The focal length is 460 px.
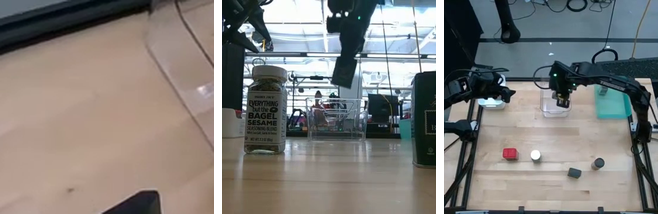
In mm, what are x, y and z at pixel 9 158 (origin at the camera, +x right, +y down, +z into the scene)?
(-69, 39, 364)

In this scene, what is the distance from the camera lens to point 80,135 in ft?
1.245

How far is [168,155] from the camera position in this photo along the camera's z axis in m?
0.381

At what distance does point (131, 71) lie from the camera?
16.26 inches

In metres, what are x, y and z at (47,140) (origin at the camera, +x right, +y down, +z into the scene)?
(-0.043, 0.026, 0.375)

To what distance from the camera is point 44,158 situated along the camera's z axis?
14.46 inches

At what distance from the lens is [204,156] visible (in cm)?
38.5

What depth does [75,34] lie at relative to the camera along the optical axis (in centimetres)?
42.1

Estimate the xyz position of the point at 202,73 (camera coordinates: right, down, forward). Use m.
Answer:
(0.088, -0.031, 0.423)

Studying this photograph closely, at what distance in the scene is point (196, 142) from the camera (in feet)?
1.282

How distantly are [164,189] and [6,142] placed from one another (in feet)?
0.406

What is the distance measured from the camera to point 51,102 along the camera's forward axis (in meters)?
0.390

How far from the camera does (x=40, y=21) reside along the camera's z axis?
408mm
